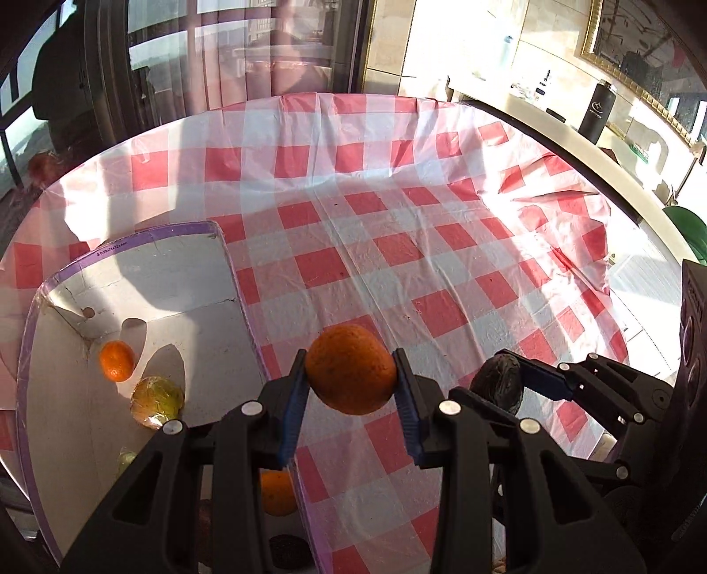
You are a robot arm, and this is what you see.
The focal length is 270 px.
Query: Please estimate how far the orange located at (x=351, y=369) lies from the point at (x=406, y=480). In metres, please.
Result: In the real scene, the orange located at (x=351, y=369) and the point at (x=406, y=480) are separated by 0.195m, point to point.
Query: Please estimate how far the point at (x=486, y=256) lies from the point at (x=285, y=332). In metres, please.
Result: In the real scene, the point at (x=486, y=256) and the point at (x=285, y=332) are separated by 0.323m, point to point.
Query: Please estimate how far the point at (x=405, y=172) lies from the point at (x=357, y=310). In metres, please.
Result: In the real scene, the point at (x=405, y=172) and the point at (x=357, y=310) are separated by 0.329m, point to point.
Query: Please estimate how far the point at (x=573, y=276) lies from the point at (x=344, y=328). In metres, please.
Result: In the real scene, the point at (x=573, y=276) and the point at (x=344, y=328) are separated by 0.531m, point to point.
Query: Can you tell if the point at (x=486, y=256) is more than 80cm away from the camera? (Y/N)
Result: N.
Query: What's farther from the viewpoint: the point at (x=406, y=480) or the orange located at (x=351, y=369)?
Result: For the point at (x=406, y=480) versus the orange located at (x=351, y=369), the deeper object is the point at (x=406, y=480).
